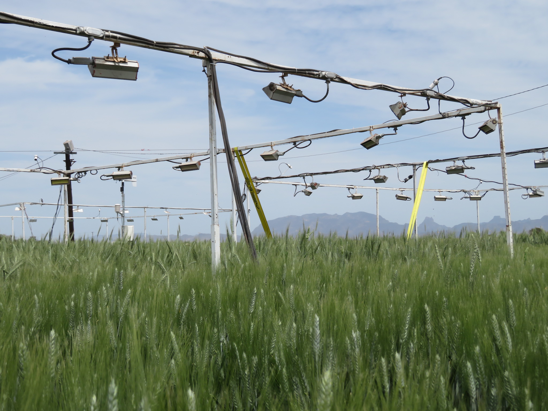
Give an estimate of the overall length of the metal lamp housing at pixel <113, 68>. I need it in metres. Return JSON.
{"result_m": 0.38}
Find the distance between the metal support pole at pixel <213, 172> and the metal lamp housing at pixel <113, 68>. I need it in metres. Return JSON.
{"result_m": 0.83}
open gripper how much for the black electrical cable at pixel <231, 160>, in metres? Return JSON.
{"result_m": 0.03}
